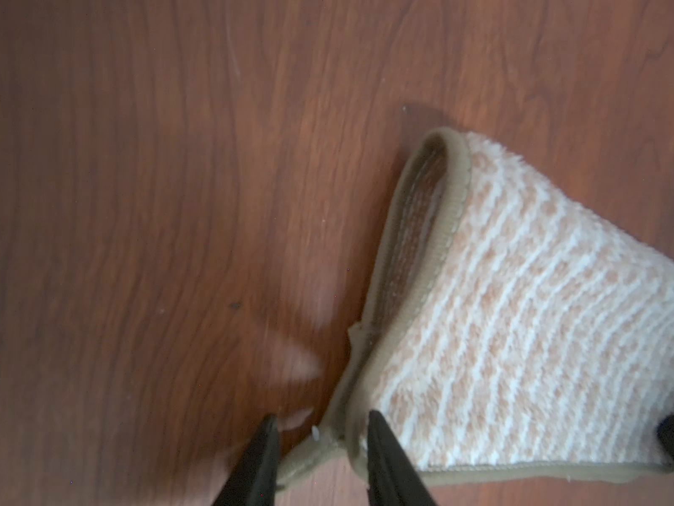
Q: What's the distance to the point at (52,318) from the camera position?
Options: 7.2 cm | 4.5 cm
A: 7.2 cm
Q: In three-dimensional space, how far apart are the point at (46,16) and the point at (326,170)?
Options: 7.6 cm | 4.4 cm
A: 7.6 cm
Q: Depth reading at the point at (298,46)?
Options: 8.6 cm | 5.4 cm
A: 8.6 cm
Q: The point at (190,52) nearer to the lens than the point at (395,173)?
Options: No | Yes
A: Yes
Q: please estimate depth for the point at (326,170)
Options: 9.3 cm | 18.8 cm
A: 9.3 cm
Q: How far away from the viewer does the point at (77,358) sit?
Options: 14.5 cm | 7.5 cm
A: 7.5 cm
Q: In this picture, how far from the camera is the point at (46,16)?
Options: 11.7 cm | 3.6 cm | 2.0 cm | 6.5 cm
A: 6.5 cm
